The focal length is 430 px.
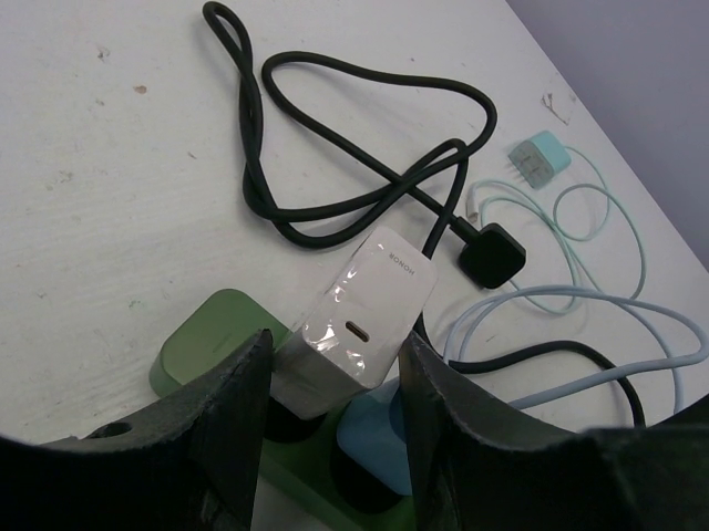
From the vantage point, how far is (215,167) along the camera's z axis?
234 millimetres

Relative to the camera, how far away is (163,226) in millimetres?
205

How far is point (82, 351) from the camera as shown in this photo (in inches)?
6.53

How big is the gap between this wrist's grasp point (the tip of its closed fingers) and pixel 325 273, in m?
0.094

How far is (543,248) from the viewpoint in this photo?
0.358 metres

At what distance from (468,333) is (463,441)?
0.209m

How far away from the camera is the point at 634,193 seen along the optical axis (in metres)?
0.509

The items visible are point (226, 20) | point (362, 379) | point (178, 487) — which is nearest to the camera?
point (178, 487)

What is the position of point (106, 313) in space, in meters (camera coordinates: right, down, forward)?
(-0.105, 0.018, 0.176)

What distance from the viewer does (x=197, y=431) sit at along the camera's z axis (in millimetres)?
73

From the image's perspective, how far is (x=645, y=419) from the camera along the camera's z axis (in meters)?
0.322

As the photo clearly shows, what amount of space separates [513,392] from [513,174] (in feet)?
0.678

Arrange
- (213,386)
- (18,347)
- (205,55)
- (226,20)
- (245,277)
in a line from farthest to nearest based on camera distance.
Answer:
(226,20), (205,55), (245,277), (18,347), (213,386)

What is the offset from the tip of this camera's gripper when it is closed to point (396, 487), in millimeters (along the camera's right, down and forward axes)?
(21, 57, 13)

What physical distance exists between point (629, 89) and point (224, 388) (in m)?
0.660

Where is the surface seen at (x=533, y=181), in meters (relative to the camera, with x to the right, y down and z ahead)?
(0.156, -0.079, 0.392)

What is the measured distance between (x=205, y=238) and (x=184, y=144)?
58 millimetres

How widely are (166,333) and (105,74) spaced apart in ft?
0.480

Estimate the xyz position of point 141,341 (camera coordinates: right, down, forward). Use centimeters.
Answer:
(-9.1, 3.0, 17.8)

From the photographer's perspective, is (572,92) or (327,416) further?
(572,92)

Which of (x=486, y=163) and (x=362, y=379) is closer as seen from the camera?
(x=362, y=379)

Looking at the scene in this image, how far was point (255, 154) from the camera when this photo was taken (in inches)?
9.31

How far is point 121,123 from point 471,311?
227 mm

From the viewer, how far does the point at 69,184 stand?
0.628 ft

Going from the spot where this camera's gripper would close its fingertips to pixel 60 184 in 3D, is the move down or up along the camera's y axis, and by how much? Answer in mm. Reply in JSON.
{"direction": "up", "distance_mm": 62}

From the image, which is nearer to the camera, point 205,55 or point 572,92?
point 205,55

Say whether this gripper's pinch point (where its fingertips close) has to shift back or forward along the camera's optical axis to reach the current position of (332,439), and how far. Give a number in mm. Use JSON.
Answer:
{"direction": "forward", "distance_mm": 20}
